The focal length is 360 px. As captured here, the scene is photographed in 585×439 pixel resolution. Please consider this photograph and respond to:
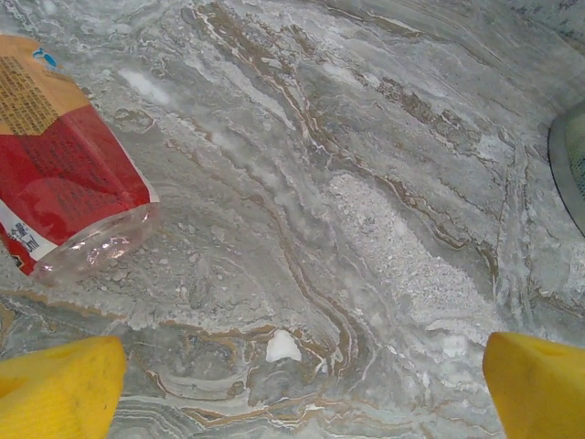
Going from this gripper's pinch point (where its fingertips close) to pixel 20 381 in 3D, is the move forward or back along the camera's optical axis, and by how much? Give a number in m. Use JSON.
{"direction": "back", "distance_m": 0.024}

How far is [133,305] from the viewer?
0.594 ft

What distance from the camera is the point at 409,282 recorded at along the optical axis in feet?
0.844

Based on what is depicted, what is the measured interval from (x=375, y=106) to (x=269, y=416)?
24.4 cm

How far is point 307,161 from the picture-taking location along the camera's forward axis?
0.254 metres

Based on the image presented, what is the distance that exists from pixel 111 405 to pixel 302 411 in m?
0.134

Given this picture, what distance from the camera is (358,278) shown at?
0.790 ft

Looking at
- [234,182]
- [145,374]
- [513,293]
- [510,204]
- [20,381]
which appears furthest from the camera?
[510,204]

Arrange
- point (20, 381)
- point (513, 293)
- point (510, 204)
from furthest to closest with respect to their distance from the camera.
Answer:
1. point (510, 204)
2. point (513, 293)
3. point (20, 381)

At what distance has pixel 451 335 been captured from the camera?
0.843ft

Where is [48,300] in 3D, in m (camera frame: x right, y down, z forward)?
(-0.117, 0.038, 0.167)

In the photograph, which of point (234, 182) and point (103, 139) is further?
point (234, 182)

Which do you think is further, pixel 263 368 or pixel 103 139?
pixel 263 368

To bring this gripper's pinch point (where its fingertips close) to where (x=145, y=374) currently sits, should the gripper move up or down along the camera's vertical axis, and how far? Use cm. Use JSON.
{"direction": "down", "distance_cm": 4.0}

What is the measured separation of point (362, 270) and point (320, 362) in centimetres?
6.7

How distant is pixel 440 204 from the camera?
0.970 feet

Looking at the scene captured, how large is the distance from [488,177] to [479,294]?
11.7 centimetres

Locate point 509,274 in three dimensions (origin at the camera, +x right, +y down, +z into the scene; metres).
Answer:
(0.181, 0.047, 0.304)

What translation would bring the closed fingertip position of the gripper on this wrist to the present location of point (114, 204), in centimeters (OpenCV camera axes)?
(-7.2, -4.1, 4.5)

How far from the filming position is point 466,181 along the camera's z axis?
1.050 feet

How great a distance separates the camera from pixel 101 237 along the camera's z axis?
0.145 meters

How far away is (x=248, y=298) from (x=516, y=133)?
0.344 metres

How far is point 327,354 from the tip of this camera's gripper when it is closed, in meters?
0.131

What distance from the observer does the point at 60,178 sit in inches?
5.24

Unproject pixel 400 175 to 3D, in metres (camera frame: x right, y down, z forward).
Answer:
(0.083, -0.036, 0.288)

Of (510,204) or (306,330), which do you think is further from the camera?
(510,204)

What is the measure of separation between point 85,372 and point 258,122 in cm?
19.8
